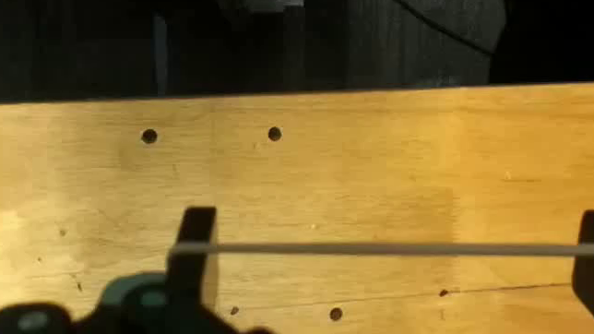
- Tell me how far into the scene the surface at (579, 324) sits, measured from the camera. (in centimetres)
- Looks like 52 cm.
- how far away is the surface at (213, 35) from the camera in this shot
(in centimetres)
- The surface at (213, 35) sits about 136 cm away.
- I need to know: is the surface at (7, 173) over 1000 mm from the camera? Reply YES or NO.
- NO
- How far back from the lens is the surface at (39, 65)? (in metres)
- 1.31 m, roughly.
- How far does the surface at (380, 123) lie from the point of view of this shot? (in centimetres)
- The camera is 46 cm from the surface at (380, 123).
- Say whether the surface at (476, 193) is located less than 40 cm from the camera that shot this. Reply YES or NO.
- NO
